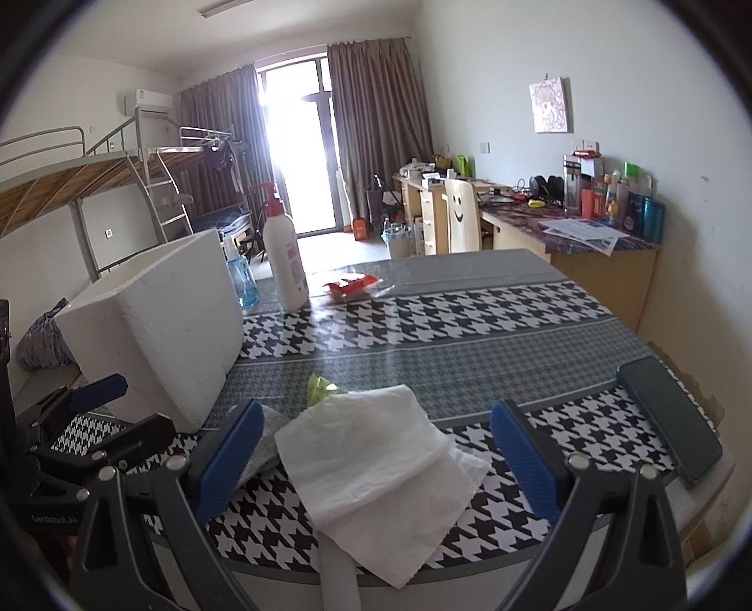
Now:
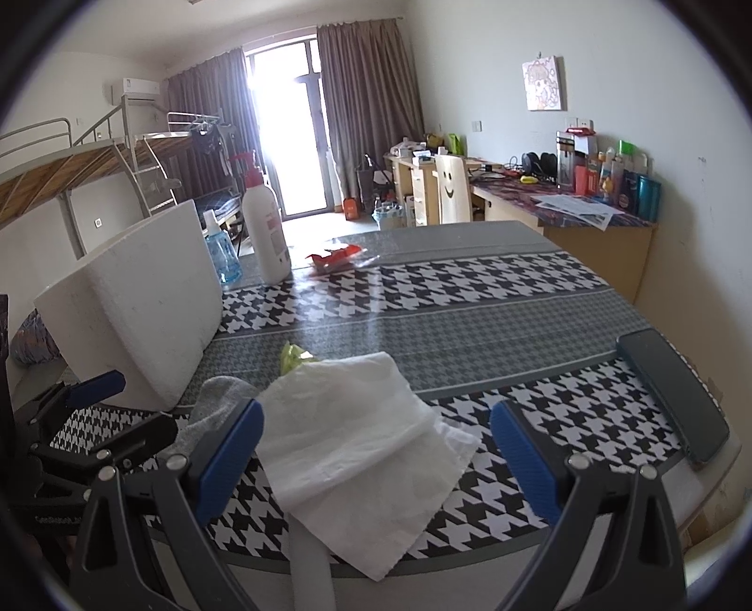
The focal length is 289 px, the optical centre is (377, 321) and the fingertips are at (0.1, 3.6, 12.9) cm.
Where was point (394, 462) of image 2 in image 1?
[414, 485]
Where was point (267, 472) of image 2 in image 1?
[300, 495]
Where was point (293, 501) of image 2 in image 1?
[324, 520]
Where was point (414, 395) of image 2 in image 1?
[431, 424]
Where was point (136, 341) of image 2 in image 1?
[165, 368]
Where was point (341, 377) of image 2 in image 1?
[366, 408]
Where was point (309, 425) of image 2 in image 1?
[338, 451]
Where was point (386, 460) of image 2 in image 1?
[407, 483]
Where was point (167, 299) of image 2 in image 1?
[193, 327]
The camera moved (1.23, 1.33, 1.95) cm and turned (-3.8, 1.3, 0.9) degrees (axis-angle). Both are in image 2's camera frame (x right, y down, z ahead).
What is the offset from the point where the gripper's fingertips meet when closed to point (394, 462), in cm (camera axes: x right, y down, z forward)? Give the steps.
Same point in image 1: (414, 485)
Lens distortion: too large to triangulate
Estimated depth ≈ 15.9 cm
Right of the camera ≈ 1.0 cm
Down from the camera ≈ 8.5 cm
From the fingertips = (right, down, depth) - fingertips = (1.0, 8.5, 15.9) - (0.1, 3.6, 12.9) = (0.9, 4.9, 3.0) cm
Would the fingertips close on that exact spot? no
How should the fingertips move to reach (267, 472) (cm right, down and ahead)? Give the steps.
Same point in image 1: (300, 495)
Lens distortion: too large to triangulate
Estimated depth ≈ 14.0 cm
Right of the camera ≈ -6.2 cm
Down from the camera ≈ 8.6 cm
From the fingertips = (right, down, depth) - fingertips = (-6.2, 8.6, 14.0) - (0.1, 3.6, 12.9) = (-6.3, 5.0, 1.1) cm
Would the fingertips close on that exact spot? no
